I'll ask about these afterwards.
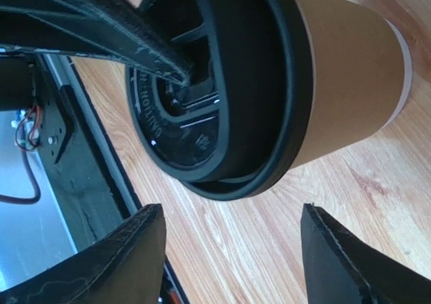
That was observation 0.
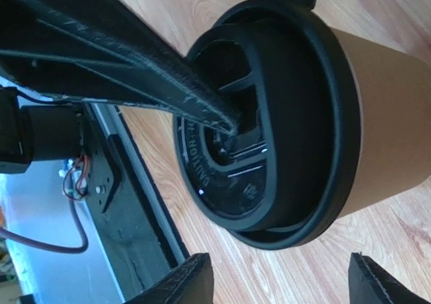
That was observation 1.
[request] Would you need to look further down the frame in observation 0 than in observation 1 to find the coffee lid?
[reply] No
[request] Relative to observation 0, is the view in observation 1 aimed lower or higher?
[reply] Higher
